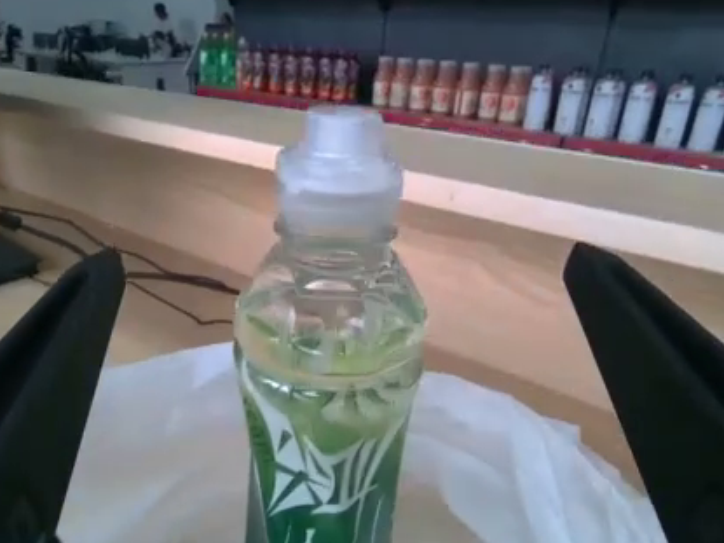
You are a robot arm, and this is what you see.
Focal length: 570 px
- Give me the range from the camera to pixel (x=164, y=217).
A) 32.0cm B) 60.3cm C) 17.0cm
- B)
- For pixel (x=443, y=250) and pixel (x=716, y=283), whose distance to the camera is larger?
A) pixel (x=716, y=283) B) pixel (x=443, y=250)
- B)
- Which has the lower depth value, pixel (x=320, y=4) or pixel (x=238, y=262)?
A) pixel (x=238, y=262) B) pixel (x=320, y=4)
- A)
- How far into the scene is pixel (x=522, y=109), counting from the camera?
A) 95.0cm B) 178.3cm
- B)
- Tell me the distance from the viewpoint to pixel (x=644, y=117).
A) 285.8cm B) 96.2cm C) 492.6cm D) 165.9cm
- D)
